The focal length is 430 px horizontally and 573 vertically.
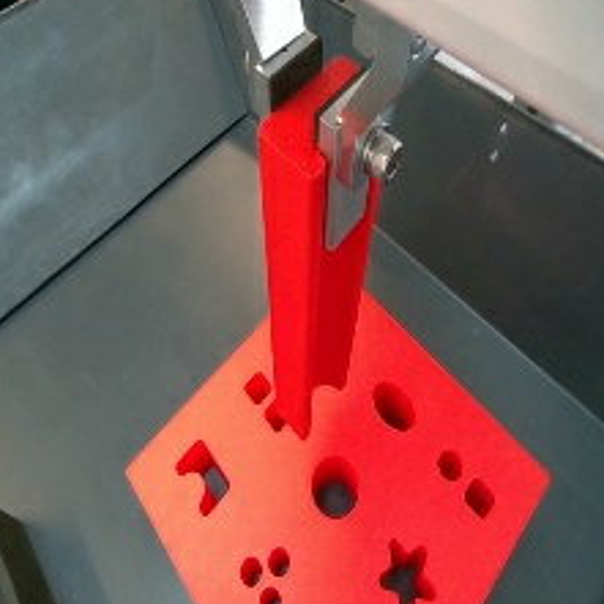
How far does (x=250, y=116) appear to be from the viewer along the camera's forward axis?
0.580m

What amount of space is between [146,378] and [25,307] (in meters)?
0.166

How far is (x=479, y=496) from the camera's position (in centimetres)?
32.5

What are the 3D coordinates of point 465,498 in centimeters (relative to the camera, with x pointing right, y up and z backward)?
(12.5, -11.2, -33.0)

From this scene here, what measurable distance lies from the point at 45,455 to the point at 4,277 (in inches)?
6.45

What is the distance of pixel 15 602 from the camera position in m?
0.285

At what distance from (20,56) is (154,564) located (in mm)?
423

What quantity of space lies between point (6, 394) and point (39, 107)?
0.237 meters

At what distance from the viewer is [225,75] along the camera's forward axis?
1.847ft

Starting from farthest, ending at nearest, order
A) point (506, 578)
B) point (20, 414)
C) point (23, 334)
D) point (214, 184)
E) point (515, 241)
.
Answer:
point (214, 184) → point (23, 334) → point (20, 414) → point (515, 241) → point (506, 578)

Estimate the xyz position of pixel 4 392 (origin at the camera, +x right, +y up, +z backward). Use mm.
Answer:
(-299, -68, -418)

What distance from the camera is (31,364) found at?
0.430m

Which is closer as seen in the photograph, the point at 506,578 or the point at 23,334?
the point at 506,578

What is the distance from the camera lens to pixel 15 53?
44.8 centimetres

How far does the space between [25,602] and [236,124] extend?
45.3 centimetres

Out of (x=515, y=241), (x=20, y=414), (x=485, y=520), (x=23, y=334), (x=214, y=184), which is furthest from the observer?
(x=214, y=184)

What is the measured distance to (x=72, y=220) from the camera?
1.571 feet

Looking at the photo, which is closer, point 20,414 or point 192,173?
point 20,414

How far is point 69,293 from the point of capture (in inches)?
18.35

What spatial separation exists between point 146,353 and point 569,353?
398 mm

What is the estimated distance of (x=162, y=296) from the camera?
1.508ft

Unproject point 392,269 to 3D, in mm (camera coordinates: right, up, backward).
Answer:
(97, 27, -463)
